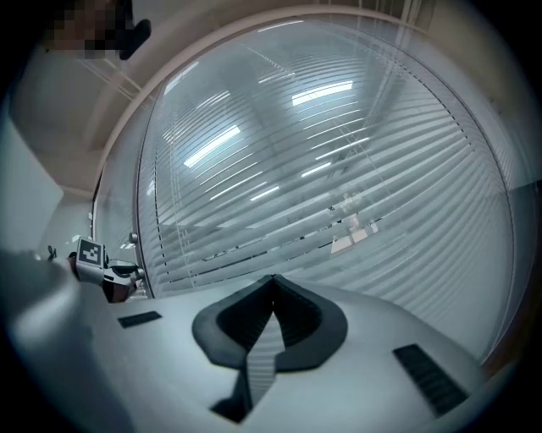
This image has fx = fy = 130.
> Need depth of the spot at column 352, row 217 from the camera. Use a full sentence.
In this image, the depth of the spot at column 352, row 217 is roughly 166 mm.
> If I'm looking through this camera, how far away is the spot at column 189, row 147? Use a full sentence.
The range from the camera to the spot at column 189, row 147 is 271 mm.
> distance from camera to the spot at column 186, row 121? Use a full sentence.
Along the camera's viewing axis, the spot at column 186, row 121 is 295 mm out.
> Tell me how far into the scene the spot at column 207, row 237 sits, measured from the camera. Use a full sentence.
The estimated depth of the spot at column 207, row 237 from the camera is 224 mm.
> Compute the depth of the spot at column 271, row 138 in camera coordinates. Use a full sentence.
The spot at column 271, row 138 appears at a camera distance of 216 mm.
